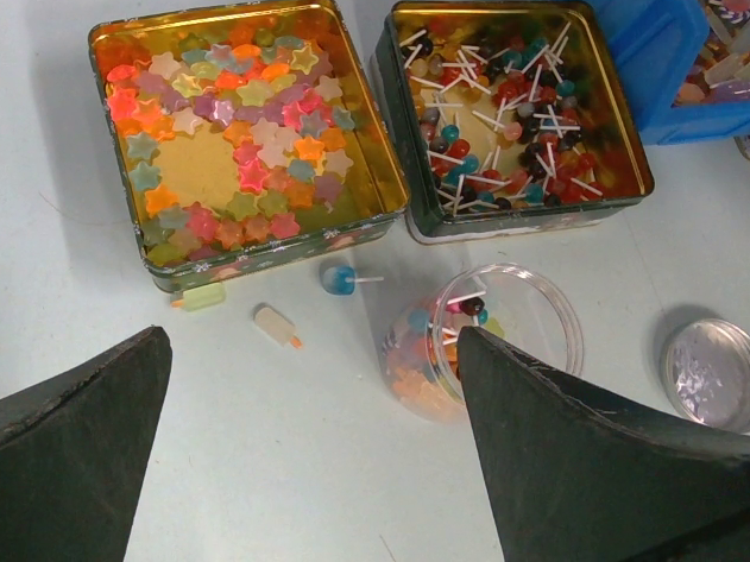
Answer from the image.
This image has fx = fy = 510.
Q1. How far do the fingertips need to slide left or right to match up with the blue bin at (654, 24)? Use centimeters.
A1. right 24 cm

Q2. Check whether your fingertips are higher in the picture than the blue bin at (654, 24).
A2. no

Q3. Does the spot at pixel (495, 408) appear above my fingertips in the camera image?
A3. no

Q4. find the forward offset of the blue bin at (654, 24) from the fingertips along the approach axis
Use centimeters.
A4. roughly 28 cm

